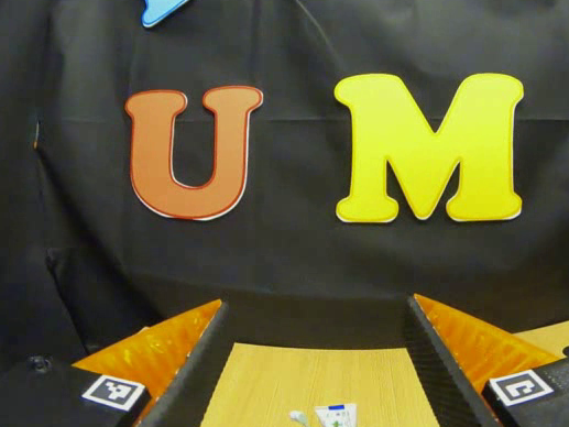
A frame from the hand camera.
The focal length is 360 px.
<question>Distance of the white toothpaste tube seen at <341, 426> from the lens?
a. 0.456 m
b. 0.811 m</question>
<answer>a. 0.456 m</answer>
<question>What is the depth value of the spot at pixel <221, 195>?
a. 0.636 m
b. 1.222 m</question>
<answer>a. 0.636 m</answer>
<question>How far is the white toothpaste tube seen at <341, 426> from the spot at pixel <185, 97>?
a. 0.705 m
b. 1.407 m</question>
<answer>a. 0.705 m</answer>
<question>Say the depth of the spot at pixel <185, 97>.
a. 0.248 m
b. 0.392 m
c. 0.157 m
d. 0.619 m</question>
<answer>d. 0.619 m</answer>
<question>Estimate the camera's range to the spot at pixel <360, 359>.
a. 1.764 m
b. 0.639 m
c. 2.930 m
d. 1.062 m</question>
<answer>b. 0.639 m</answer>
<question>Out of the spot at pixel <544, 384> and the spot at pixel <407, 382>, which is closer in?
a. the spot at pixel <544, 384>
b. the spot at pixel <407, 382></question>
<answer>a. the spot at pixel <544, 384></answer>
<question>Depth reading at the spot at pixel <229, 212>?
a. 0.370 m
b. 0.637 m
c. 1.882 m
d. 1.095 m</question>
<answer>b. 0.637 m</answer>
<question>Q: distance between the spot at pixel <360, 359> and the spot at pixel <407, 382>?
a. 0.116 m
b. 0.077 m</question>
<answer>a. 0.116 m</answer>
